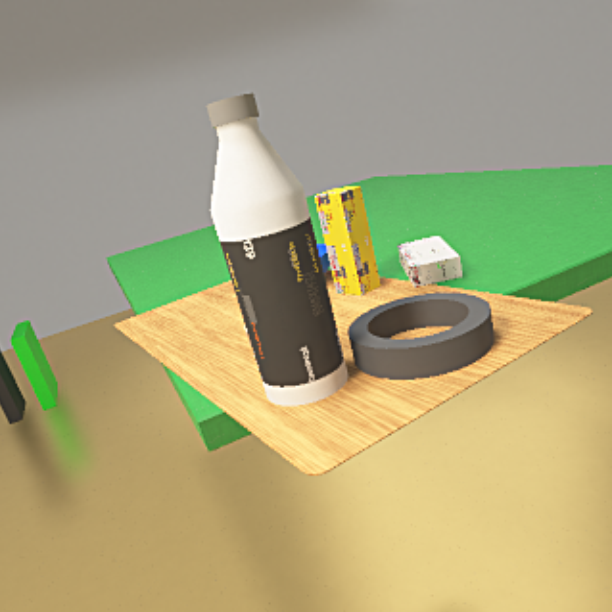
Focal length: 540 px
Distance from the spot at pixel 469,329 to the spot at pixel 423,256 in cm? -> 21.8 centimetres.
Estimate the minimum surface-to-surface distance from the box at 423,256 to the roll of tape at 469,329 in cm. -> 9.6 centimetres.
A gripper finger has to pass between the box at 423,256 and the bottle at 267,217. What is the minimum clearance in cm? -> 17.1 centimetres.
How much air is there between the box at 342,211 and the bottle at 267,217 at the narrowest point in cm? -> 15.9 centimetres.
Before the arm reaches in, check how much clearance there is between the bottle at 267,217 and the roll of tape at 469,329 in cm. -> 0.9 centimetres.
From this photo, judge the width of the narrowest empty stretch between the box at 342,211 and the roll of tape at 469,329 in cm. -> 11.1 centimetres.
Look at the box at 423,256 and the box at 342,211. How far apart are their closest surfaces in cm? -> 3.1 centimetres.
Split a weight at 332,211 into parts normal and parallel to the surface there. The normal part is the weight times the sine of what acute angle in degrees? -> 1°.
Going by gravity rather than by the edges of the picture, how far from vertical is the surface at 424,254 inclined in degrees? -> 89°.
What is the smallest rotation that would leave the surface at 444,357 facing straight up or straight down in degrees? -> 90°.
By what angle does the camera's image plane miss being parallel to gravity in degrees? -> 17°.
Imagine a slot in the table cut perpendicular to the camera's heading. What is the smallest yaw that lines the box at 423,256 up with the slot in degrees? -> 88°.
